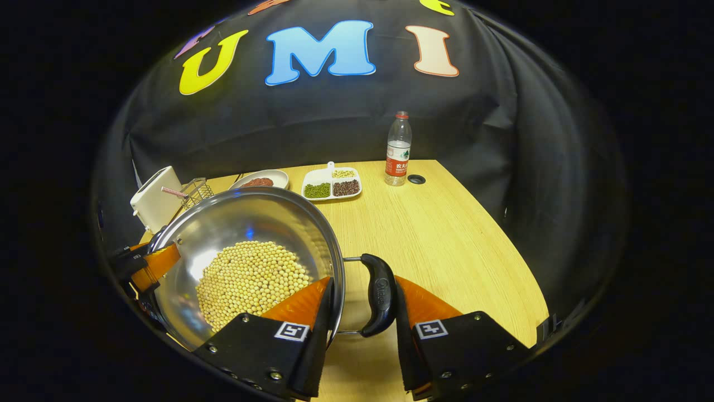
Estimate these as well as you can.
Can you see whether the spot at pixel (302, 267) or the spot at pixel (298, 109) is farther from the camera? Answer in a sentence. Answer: Of the spot at pixel (302, 267) and the spot at pixel (298, 109), the one sitting further away is the spot at pixel (298, 109).
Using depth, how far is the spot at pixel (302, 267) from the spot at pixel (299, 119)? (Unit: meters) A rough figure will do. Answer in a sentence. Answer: The distance of the spot at pixel (302, 267) from the spot at pixel (299, 119) is about 0.52 m.
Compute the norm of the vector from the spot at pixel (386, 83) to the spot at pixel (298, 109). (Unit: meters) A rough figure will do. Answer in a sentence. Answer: The estimated distance from the spot at pixel (298, 109) to the spot at pixel (386, 83) is 0.29 m.
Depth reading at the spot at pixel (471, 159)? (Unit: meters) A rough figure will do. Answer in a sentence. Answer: Judging by eye, the spot at pixel (471, 159) is 0.60 m from the camera.
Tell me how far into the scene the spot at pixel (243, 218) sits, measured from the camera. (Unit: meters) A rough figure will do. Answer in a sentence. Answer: The camera is separated from the spot at pixel (243, 218) by 0.22 m.
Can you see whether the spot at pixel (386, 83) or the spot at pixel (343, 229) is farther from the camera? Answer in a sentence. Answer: Seen from the camera, of the spot at pixel (386, 83) and the spot at pixel (343, 229) the further one is the spot at pixel (386, 83).
